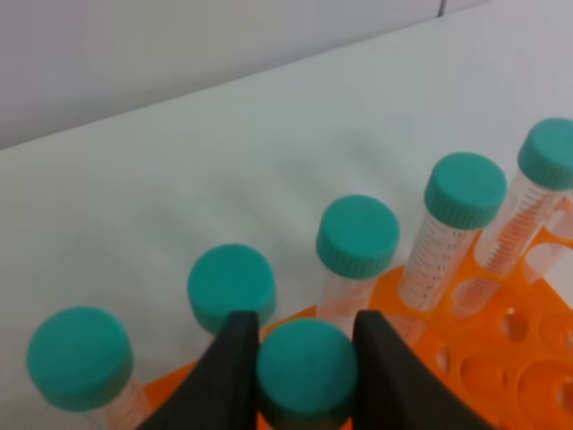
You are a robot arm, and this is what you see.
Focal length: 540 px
> How far back from the lens is the test tube at (306, 371)? Roughly is fine.
10 cm
> Of pixel (236, 389) and pixel (126, 193), which is a longer way from the camera?
pixel (126, 193)
> From the camera, how far is pixel (88, 251)? Roughly is fine.
27 cm
> How far from the camera would you say pixel (102, 187) is? Roughly is fine.
29 cm
> Between pixel (501, 221) and pixel (12, 90), which is nearer the lens?
pixel (501, 221)
> Give the depth of pixel (127, 223) relative to the camera. Roughly is fine.
28 cm
> Checking: how far is the test tube at (306, 371) from pixel (126, 193)? Roughly is fine.
21 cm
